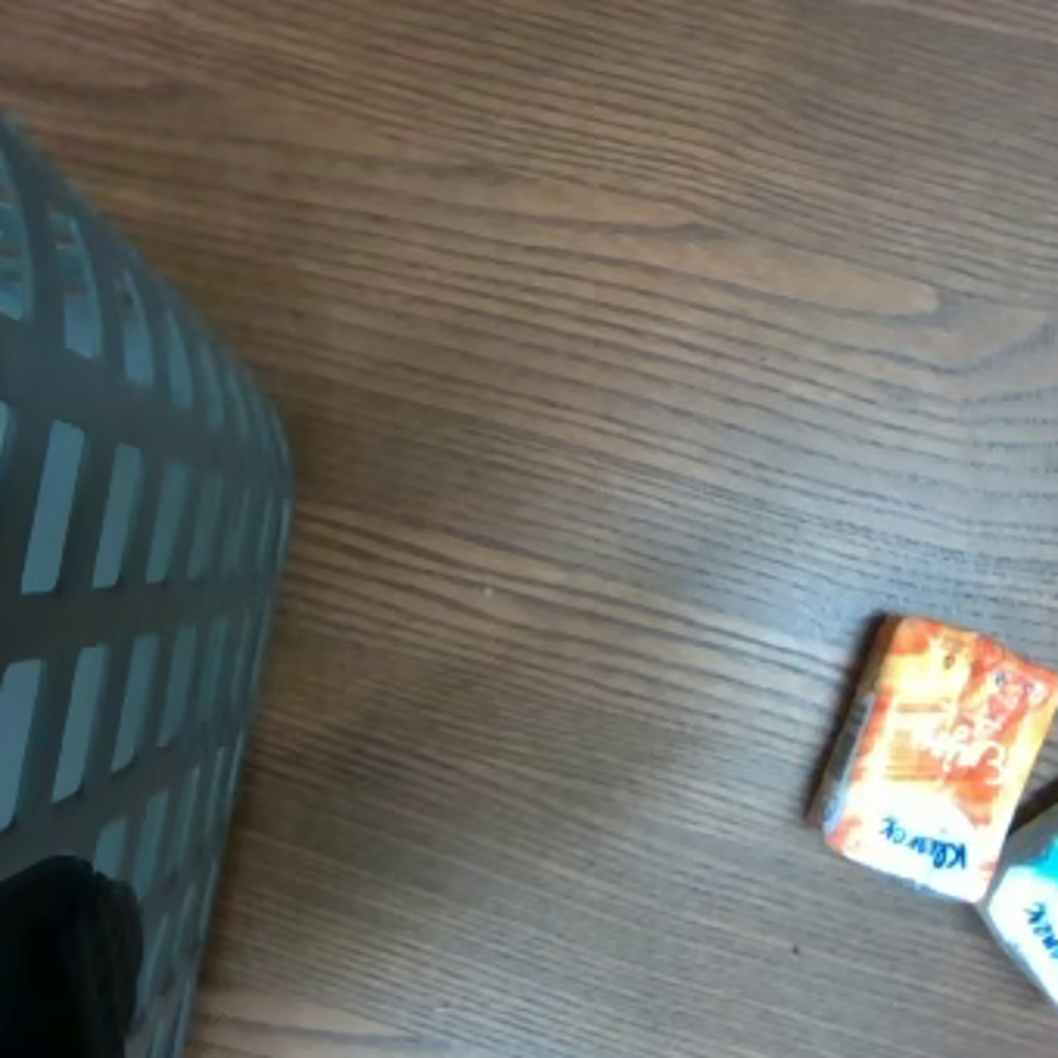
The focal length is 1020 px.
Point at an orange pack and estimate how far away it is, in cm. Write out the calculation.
Pixel: (956, 701)
Endpoints: (888, 873), (980, 635)
Size in pixels = √((980 - 888)² + (873 - 635)²) = 255 px
Physical size ≈ 7.7 cm
Distance = focal length × physical size / size in pixels = 1020 × 7.7 / 255 = 30.8 cm
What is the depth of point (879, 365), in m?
0.332
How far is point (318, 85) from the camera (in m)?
0.338
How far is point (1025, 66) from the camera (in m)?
0.333
